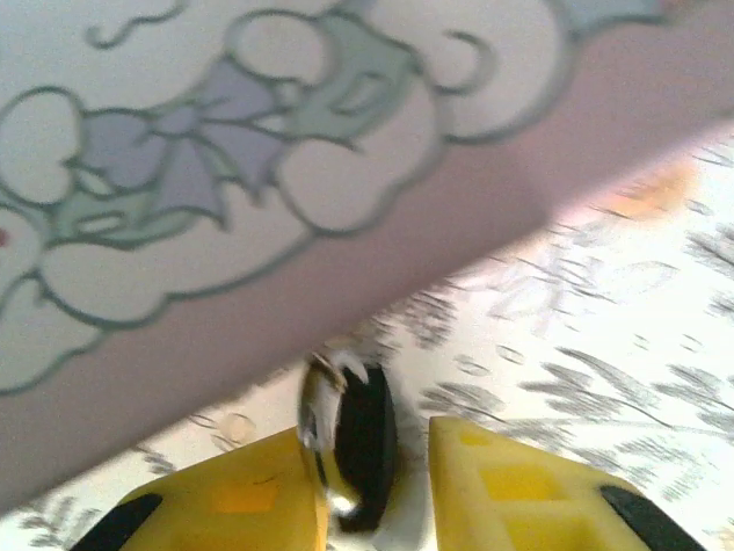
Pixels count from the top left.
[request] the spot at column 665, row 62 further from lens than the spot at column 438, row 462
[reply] yes
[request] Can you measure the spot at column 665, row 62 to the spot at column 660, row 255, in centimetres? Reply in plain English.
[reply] The Euclidean distance from the spot at column 665, row 62 to the spot at column 660, row 255 measures 5.6 centimeters.
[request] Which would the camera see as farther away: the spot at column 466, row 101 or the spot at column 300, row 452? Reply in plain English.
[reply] Of the spot at column 466, row 101 and the spot at column 300, row 452, the one sitting further away is the spot at column 466, row 101.
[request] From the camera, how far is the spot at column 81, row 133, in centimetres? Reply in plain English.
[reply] The camera is separated from the spot at column 81, row 133 by 12.4 centimeters.
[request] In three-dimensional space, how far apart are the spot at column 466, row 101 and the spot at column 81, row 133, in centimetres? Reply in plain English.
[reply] The straight-line distance between the spot at column 466, row 101 and the spot at column 81, row 133 is 10.7 centimeters.
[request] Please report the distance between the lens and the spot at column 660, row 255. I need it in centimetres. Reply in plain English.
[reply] The depth of the spot at column 660, row 255 is 11.9 centimeters.
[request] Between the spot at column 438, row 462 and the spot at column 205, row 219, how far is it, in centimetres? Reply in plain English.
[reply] From the spot at column 205, row 219 to the spot at column 438, row 462 it is 8.4 centimeters.
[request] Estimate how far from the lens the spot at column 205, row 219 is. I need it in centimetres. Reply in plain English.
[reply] The estimated depth of the spot at column 205, row 219 from the camera is 12.1 centimeters.
